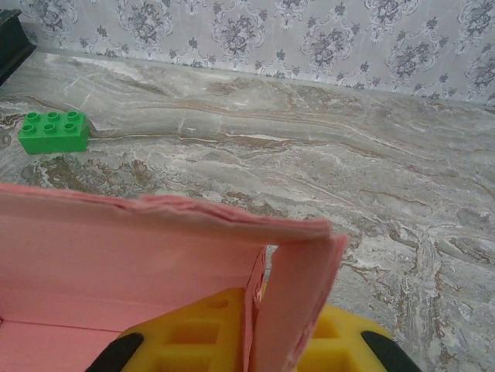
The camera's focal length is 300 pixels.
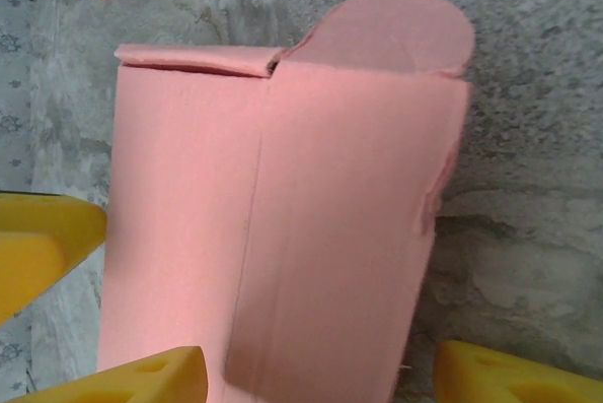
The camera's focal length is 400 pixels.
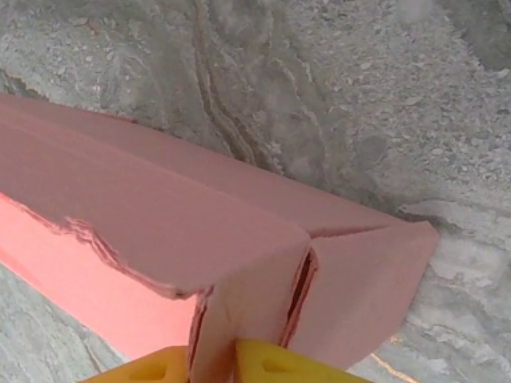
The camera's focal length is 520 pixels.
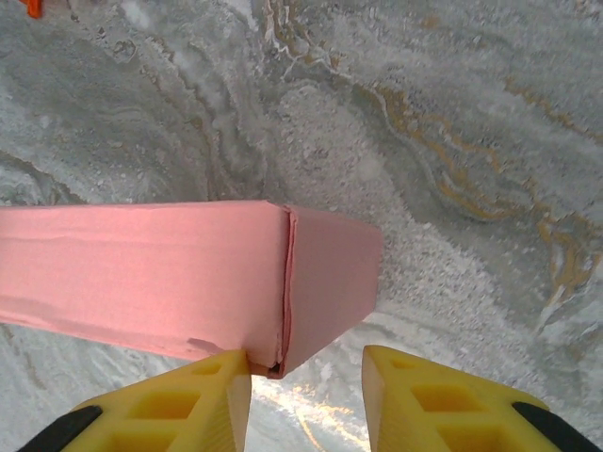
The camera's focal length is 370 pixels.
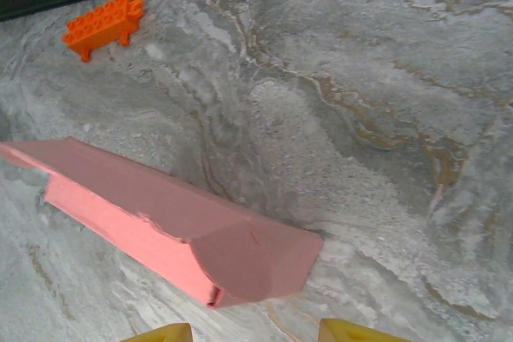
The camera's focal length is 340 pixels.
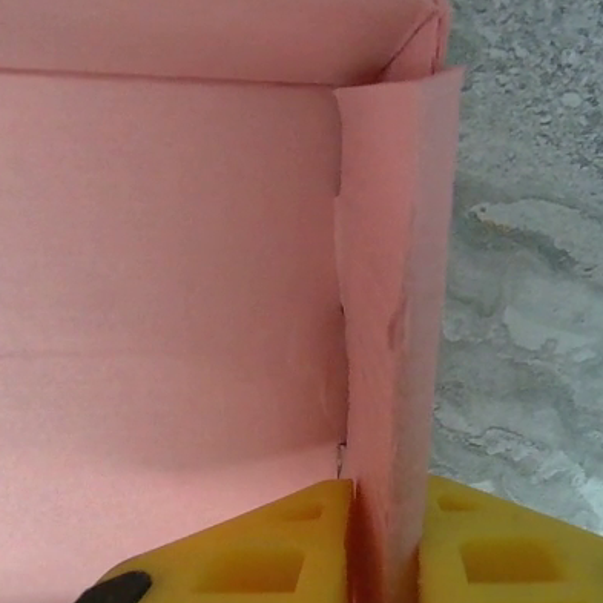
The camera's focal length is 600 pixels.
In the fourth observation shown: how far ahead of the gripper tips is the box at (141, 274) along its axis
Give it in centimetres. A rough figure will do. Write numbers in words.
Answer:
two centimetres
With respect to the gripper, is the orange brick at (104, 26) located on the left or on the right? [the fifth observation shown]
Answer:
left
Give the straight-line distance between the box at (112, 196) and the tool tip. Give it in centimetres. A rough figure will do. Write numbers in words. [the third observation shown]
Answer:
four centimetres
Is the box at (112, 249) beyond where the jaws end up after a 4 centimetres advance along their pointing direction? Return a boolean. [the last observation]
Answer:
false
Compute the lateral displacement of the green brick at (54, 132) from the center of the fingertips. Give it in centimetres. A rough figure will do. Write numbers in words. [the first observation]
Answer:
seventeen centimetres left
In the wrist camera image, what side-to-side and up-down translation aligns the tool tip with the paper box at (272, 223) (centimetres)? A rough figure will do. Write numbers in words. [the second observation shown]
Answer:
one centimetre left and three centimetres up
